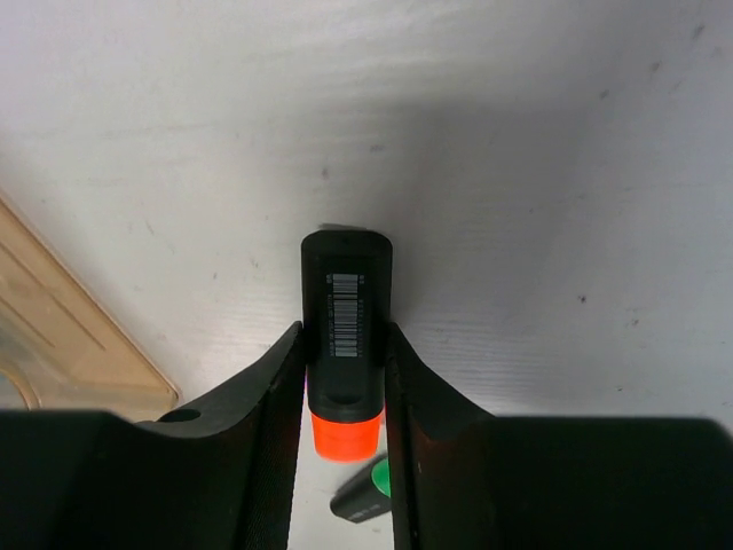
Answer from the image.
> I need to know if the orange-tan bin at 69,332 is closer than 10 centimeters to the camera.
No
> Report the depth value at point 289,379. [centimeters] A rough figure will do.
11 centimeters
> Give me the depth of point 708,336. [centimeters] A rough figure will do.
12 centimeters
> Distance of point 79,197 from the lens? [centimeters] A rough figure will do.
14 centimeters
> Judging from the image, how far is the orange-capped highlighter at 346,309 from the orange-tan bin at 69,332? [centimeters] A rough figure will do.
15 centimeters
> Determine whether the green-capped highlighter at 364,493 is positioned at a distance of less than 53 centimeters from the camera.
Yes
